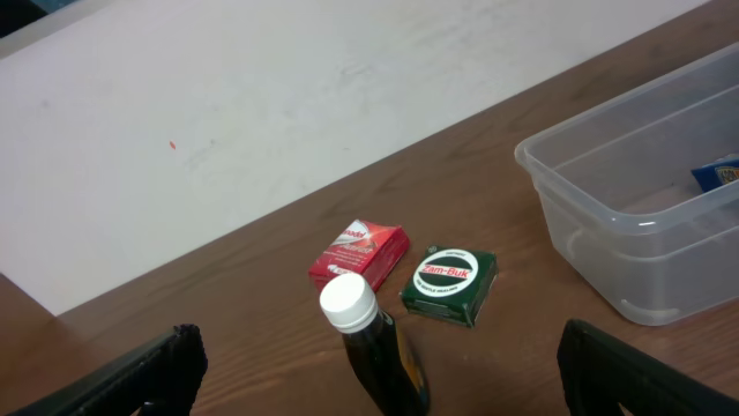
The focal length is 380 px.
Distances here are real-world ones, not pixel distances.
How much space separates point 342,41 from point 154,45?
0.265 meters

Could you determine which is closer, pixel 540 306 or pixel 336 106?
pixel 540 306

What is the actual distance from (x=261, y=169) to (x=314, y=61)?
0.630 feet

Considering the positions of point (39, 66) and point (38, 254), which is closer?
point (39, 66)

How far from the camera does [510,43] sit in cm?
59.1

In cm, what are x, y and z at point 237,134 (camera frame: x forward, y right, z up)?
(59.0, -21.2, 11.7)

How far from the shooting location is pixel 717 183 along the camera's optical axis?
28.1cm

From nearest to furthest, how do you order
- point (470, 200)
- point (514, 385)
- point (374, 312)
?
point (374, 312), point (514, 385), point (470, 200)

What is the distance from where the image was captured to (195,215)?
638 mm

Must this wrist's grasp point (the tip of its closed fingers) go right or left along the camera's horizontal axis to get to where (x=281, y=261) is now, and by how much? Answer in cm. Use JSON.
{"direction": "left", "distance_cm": 12.1}

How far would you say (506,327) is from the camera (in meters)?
0.286

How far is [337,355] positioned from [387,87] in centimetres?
41.8

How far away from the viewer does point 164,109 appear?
1.833ft

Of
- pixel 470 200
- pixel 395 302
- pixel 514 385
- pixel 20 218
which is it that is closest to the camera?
pixel 514 385

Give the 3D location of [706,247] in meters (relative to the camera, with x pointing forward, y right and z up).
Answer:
(0.204, 0.184, -0.021)

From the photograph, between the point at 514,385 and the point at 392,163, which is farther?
the point at 392,163

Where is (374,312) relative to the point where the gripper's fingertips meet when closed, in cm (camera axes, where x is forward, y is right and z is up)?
(12.3, 0.3, -2.7)

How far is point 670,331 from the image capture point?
23.6 centimetres

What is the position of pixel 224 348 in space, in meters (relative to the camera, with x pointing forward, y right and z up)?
(0.404, -0.159, -0.151)

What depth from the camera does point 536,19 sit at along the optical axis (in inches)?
22.89

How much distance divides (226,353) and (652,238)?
0.386 metres

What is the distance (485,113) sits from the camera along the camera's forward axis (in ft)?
2.034

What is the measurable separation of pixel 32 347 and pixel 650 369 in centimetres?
83.4

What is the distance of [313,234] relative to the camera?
529mm

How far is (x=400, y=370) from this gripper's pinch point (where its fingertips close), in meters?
0.151

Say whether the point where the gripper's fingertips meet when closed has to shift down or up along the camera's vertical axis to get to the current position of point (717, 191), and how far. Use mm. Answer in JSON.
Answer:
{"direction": "up", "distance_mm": 43}
